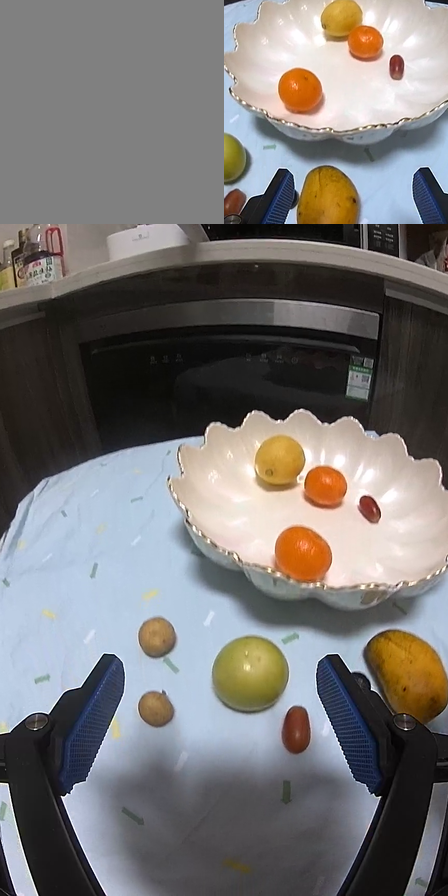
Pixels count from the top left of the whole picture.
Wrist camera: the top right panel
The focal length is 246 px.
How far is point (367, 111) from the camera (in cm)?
26.0
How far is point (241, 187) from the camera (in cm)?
20.8
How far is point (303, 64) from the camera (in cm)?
31.1
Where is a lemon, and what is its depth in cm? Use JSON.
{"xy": [341, 17], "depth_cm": 30.9}
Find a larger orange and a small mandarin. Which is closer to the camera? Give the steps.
Larger orange: pixel (300, 89), depth ≈ 23.5 cm
Small mandarin: pixel (365, 42), depth ≈ 29.2 cm
Comparison: 23.5 < 29.2
Closer: larger orange
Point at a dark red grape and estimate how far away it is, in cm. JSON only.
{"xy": [396, 67], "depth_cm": 28.3}
